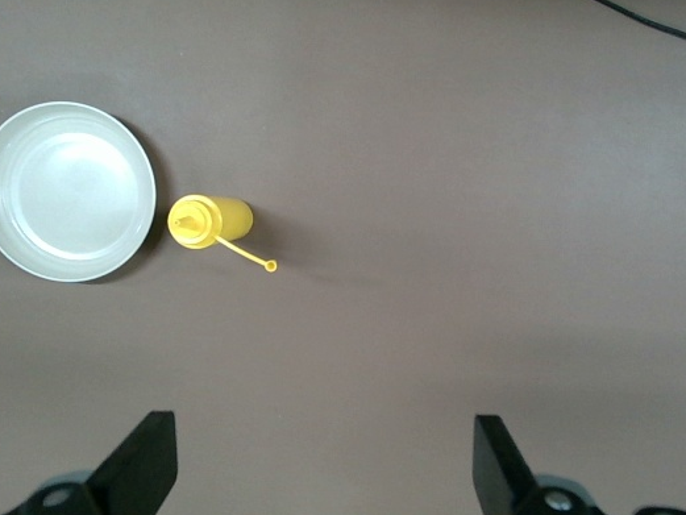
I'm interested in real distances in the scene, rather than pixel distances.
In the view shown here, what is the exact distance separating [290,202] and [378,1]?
246 millimetres

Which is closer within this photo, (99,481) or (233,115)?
(99,481)

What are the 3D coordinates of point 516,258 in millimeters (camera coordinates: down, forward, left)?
(1, 585, -202)

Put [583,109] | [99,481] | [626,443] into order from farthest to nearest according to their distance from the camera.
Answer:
1. [626,443]
2. [583,109]
3. [99,481]

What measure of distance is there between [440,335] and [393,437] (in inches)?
5.37

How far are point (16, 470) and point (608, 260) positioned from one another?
0.750 m

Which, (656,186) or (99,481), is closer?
(99,481)

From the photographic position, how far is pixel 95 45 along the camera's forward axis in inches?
22.68

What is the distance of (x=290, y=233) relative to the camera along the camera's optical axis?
58.9cm

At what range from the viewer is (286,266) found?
0.594 metres

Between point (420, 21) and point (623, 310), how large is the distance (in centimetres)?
40.9

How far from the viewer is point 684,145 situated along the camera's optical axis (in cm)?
56.5

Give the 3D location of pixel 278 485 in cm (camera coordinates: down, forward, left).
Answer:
(27.4, 62.4, 7.7)

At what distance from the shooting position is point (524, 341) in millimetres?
594

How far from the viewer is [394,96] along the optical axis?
1.868 feet

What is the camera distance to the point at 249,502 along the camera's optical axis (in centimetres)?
62.8

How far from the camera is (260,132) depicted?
578 mm

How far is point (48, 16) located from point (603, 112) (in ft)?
2.103

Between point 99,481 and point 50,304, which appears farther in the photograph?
point 50,304

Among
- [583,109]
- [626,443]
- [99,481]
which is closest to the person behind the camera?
[99,481]

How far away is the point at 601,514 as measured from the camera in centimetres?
10.8

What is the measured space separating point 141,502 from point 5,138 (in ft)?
1.894

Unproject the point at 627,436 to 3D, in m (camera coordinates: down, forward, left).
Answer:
(0.215, 0.602, -0.342)
